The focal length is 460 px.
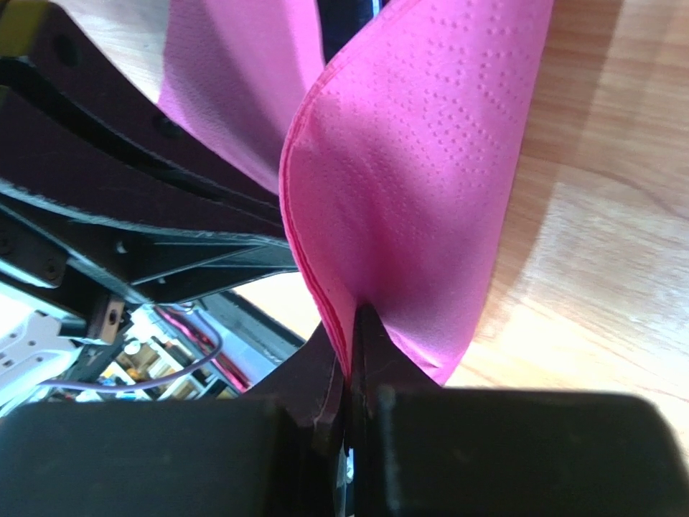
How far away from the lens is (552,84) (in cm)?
8.5

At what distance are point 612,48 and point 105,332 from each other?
173 millimetres

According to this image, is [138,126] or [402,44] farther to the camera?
[138,126]

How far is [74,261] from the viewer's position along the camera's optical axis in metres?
0.142

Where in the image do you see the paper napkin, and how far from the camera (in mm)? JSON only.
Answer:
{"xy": [404, 162], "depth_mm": 106}

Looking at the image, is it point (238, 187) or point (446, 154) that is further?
point (238, 187)

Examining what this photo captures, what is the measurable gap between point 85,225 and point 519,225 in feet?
0.407

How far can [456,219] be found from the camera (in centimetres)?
11.4

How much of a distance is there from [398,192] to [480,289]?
0.048 meters

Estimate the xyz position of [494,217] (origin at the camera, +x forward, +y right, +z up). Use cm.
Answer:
(11.4, 3.7, 1.0)

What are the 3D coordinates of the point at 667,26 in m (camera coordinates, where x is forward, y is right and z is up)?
(0.067, 0.048, 0.034)

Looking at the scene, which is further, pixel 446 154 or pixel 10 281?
pixel 10 281

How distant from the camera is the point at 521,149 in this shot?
0.328 feet

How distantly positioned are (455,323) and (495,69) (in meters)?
0.086

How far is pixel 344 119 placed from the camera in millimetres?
102

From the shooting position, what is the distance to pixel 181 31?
155 mm

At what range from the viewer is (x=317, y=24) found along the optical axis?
4.37 inches

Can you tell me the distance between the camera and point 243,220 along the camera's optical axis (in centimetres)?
15.2
